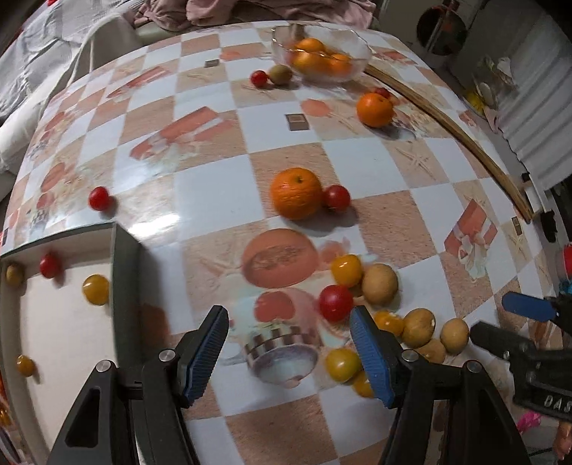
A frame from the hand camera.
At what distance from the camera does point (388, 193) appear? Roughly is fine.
185 millimeters
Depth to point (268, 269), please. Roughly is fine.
154 millimeters
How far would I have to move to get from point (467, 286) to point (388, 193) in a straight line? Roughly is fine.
114 millimeters
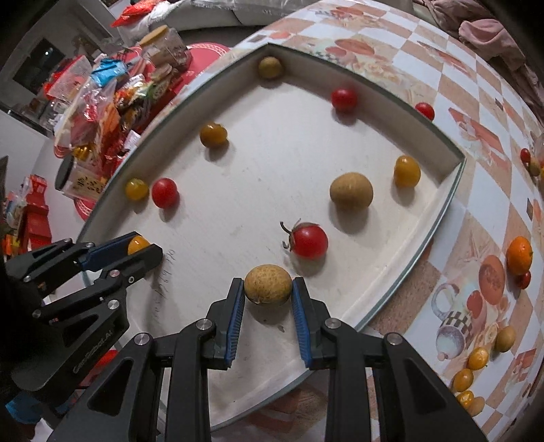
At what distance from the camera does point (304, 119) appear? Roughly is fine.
155 millimeters
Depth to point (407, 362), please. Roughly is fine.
50 millimeters
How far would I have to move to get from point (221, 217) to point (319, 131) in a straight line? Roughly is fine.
103 millimeters
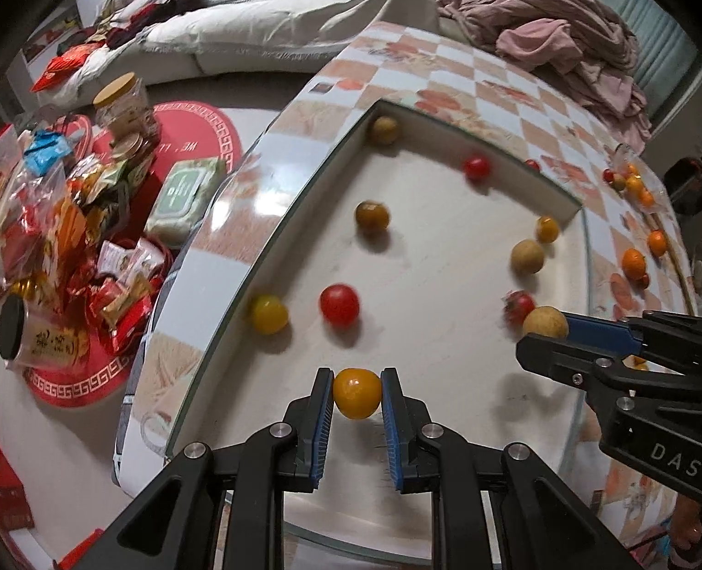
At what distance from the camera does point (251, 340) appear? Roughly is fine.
152 millimeters
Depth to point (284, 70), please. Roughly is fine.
916 millimeters
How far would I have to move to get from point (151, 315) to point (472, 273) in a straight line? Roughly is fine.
226 millimeters
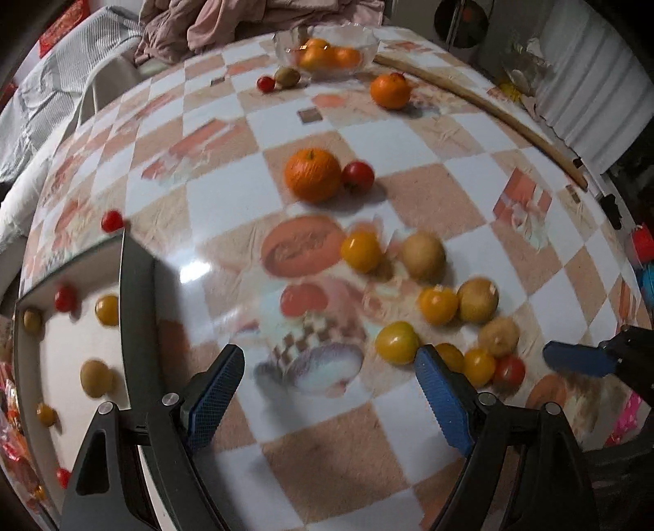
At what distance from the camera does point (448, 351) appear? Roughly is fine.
115 millimeters
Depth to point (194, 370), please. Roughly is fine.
123 millimeters
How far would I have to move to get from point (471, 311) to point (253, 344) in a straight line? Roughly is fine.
119 millimeters
